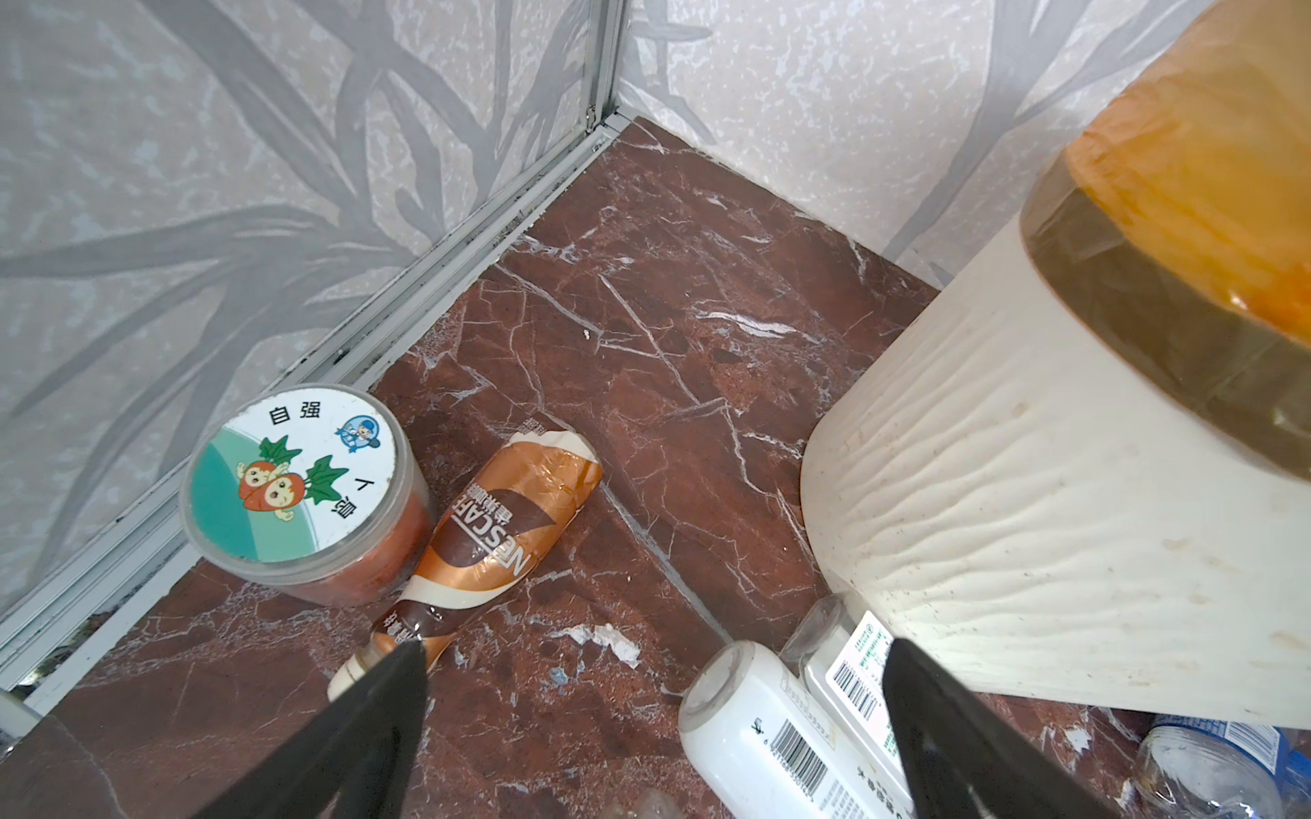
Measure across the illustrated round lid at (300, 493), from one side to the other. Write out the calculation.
Physical size ≈ 7.4 cm
Opposite edges: (255, 402), (328, 548)
Size in the image = √((328 − 255)² + (548 − 402)²) = 163 px
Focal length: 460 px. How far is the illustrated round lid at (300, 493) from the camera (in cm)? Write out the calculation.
Depth = focal length × physical size / size in the image = 460 × 7.4 / 163 = 20.9 cm
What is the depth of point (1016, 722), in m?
0.32
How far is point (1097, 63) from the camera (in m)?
0.37
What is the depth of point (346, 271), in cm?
36.0
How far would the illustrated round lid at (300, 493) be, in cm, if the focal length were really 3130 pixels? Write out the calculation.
Depth = focal length × physical size / size in the image = 3130 × 7.4 / 163 = 142.1 cm
